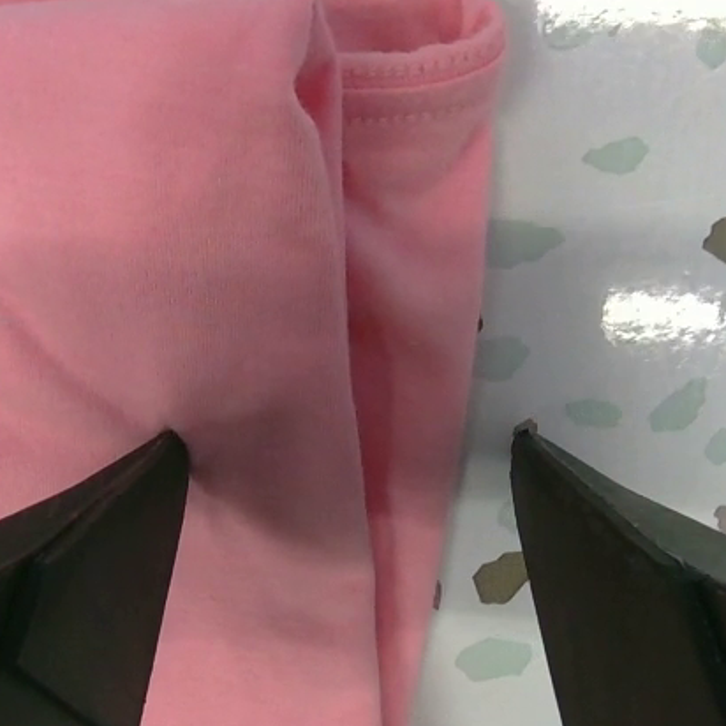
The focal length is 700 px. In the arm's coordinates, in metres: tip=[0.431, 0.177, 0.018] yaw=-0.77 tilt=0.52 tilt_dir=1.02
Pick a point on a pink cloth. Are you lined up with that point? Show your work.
Pink cloth: pixel (103, 203)
Going straight down, the gripper lands at: (347, 448)
Offset right in the image ≈ -0.042 m
Offset up in the image ≈ 0.053 m
Image right, in the arm's axes = (cos(yaw), sin(yaw)) = (cos(-0.77), sin(-0.77)) = (0.718, -0.696)
Image up, in the arm's axes = (-sin(yaw), cos(yaw)) = (0.696, 0.718)
Move = offset right × image right + offset up × image up = -0.042 × (0.718, -0.696) + 0.053 × (0.696, 0.718) = (0.007, 0.067) m
New position = tip + move = (0.431, 0.177) + (0.007, 0.067) = (0.438, 0.244) m
Length of the move = √(0.007² + 0.067²) = 0.067 m
Lined up (within 0.02 m)? 0.067 ≥ 0.02, so no
